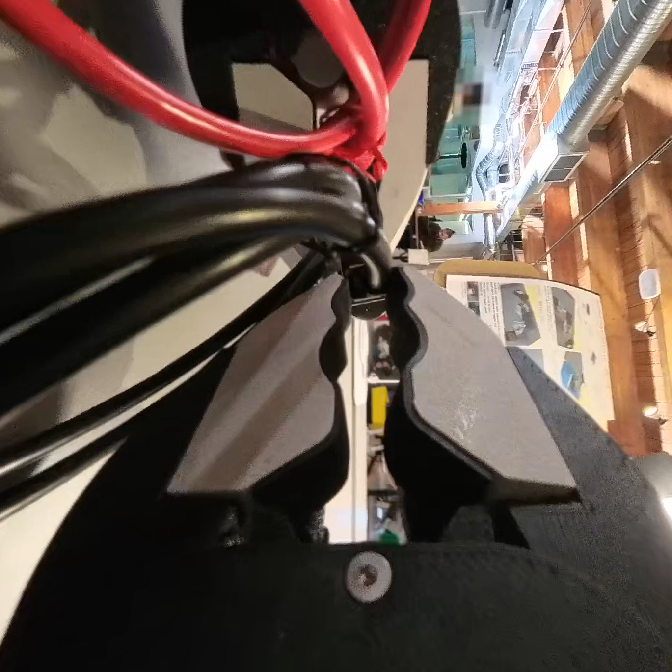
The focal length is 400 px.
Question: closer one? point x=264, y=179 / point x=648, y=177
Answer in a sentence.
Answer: Out of point x=264, y=179 and point x=648, y=177, closest to the camera is point x=264, y=179.

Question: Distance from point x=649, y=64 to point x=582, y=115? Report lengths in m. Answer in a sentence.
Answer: In the real scene, point x=582, y=115 and point x=649, y=64 are separated by 0.73 metres, point to point.

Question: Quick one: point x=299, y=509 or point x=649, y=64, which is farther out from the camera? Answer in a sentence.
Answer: Of point x=649, y=64 and point x=299, y=509, the one sitting further away is point x=649, y=64.

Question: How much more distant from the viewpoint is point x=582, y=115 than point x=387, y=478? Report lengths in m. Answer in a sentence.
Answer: Depth-wise, point x=582, y=115 exceeds point x=387, y=478 by 1.12 metres.

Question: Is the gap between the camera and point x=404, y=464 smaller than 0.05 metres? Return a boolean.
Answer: false

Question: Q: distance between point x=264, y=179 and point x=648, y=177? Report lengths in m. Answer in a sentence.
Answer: The vector from point x=264, y=179 to point x=648, y=177 has a length of 4.42 metres.

